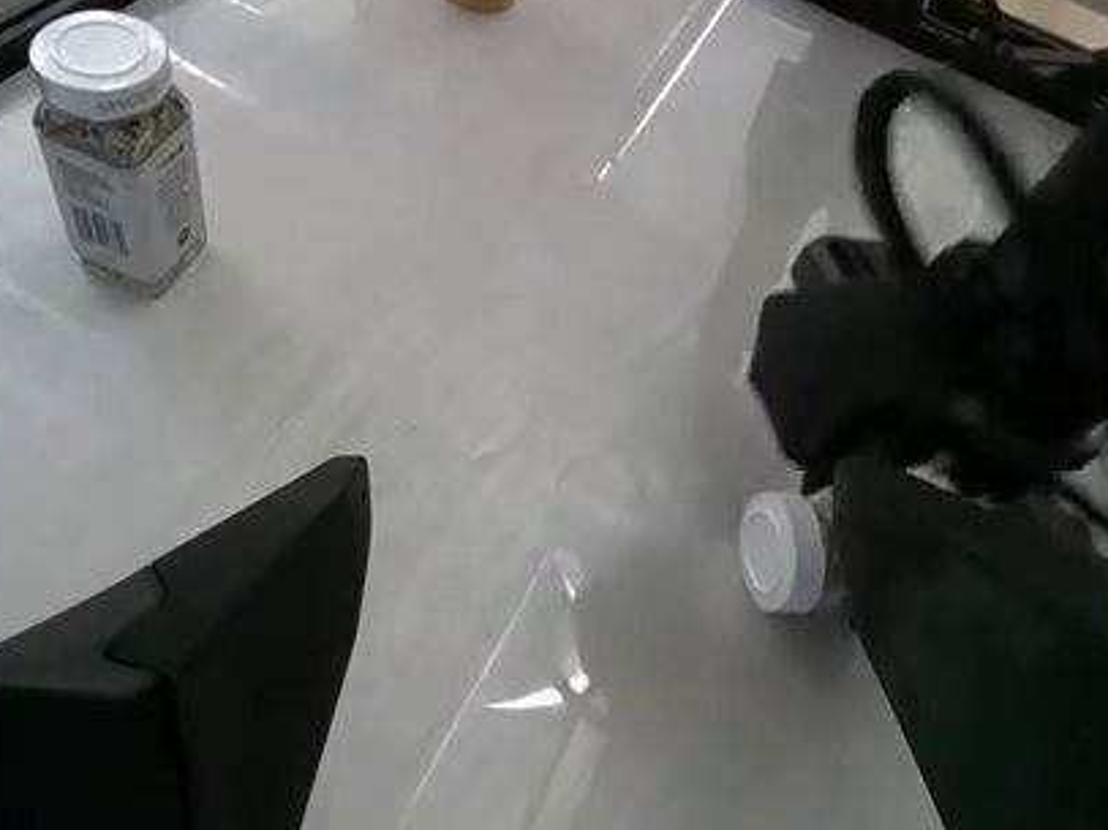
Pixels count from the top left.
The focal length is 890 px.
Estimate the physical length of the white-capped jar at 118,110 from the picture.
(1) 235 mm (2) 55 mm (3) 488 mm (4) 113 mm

(4)

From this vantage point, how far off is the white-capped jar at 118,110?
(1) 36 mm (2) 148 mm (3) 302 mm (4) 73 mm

(3)

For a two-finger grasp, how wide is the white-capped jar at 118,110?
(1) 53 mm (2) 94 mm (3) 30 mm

(1)

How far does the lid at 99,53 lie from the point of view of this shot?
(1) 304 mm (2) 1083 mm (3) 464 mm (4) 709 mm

(1)

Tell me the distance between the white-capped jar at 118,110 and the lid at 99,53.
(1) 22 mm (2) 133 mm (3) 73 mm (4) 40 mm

(1)

